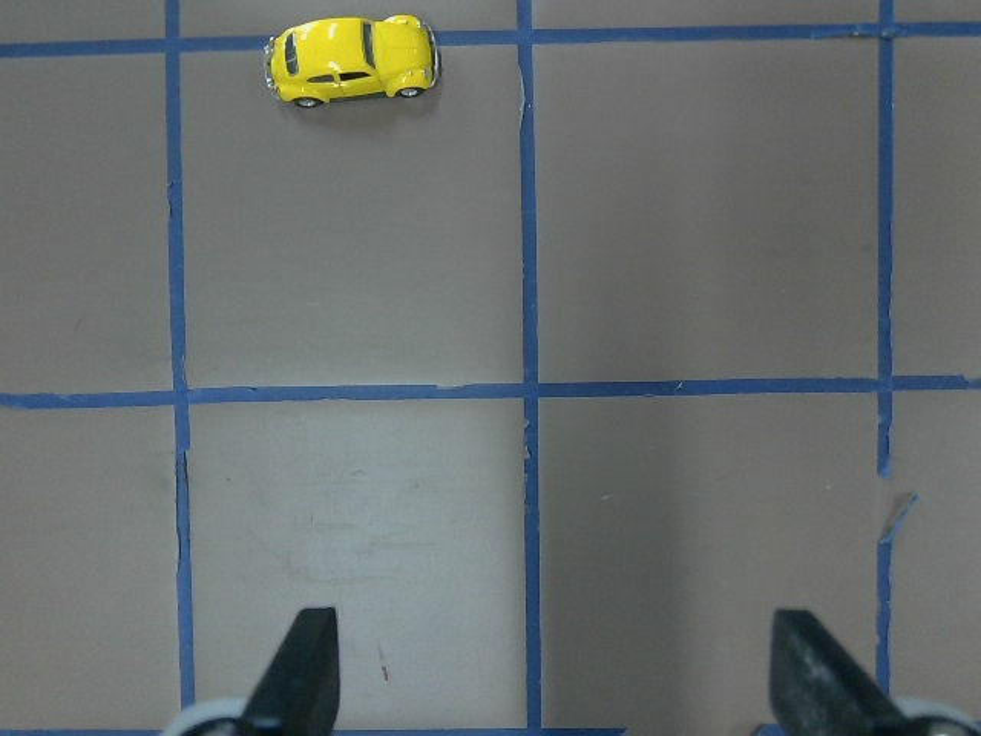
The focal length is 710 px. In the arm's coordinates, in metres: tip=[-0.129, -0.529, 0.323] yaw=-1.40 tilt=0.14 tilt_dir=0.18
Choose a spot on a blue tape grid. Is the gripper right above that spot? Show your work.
Blue tape grid: at (529, 37)
Going straight down, the gripper lands at: (518, 469)
Error right in the image ≈ 0.014 m
Error up in the image ≈ 0.293 m
Image right, in the arm's axes = (cos(yaw), sin(yaw)) = (cos(-1.40), sin(-1.40)) = (0.170, -0.985)
Image up, in the arm's axes = (-sin(yaw), cos(yaw)) = (0.985, 0.170)
Move = error right * image right + error up * image up = 0.014 * (0.170, -0.985) + 0.293 * (0.985, 0.170) = (0.291, 0.036) m
New position = tip + move = (-0.129, -0.529) + (0.291, 0.036) = (0.162, -0.493) m
Length of the move = sqrt(0.291^2 + 0.036^2) = 0.293 m
Lined up (within 0.02 m)? 0.293 >= 0.02, so no
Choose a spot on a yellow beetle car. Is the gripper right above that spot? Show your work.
Yellow beetle car: at (328, 60)
Going straight down, the gripper lands at: (518, 469)
Error right in the image ≈ -0.115 m
Error up in the image ≈ 0.263 m
Image right, in the arm's axes = (cos(yaw), sin(yaw)) = (cos(-1.40), sin(-1.40)) = (0.170, -0.985)
Image up, in the arm's axes = (-sin(yaw), cos(yaw)) = (0.985, 0.170)
Move = error right * image right + error up * image up = -0.115 * (0.170, -0.985) + 0.263 * (0.985, 0.170) = (0.240, 0.158) m
New position = tip + move = (-0.129, -0.529) + (0.240, 0.158) = (0.111, -0.371) m
Length of the move = sqrt(0.240^2 + 0.158^2) = 0.287 m
Lined up (within 0.02 m)? 0.287 >= 0.02, so no
